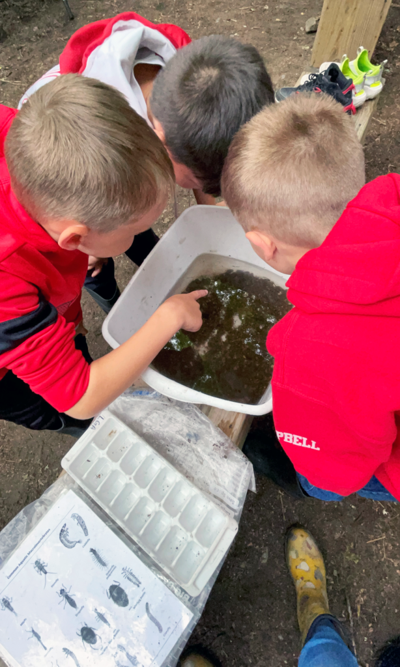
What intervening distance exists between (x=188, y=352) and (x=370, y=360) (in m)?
0.66

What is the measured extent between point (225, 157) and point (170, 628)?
38.3 inches

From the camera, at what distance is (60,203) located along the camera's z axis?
592 mm

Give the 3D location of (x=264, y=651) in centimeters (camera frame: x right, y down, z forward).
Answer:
(19, 94, 110)

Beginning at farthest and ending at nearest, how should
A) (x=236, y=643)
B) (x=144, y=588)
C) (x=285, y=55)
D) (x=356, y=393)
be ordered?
1. (x=285, y=55)
2. (x=236, y=643)
3. (x=144, y=588)
4. (x=356, y=393)

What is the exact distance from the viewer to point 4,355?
639 mm

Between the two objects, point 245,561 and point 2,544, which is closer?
point 2,544

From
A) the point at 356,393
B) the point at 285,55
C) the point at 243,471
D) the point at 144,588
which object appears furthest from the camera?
the point at 285,55

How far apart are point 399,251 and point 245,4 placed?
2339 mm

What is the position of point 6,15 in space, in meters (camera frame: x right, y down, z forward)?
(-1.10, -1.81, 2.14)

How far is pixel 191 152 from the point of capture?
0.80 metres

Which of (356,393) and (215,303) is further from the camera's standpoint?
(215,303)

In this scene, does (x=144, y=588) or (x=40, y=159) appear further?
(x=144, y=588)

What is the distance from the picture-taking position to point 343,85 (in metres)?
1.25

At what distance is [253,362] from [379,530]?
0.71m

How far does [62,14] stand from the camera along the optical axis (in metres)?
2.12

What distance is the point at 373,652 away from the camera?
1.09 m

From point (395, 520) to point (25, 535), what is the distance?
3.62 feet

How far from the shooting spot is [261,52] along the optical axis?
1916 mm

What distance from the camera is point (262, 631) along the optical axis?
1.12 m

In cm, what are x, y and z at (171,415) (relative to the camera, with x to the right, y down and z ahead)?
(-7, 21, 96)

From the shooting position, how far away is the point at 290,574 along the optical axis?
3.87 feet

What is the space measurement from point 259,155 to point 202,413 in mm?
612
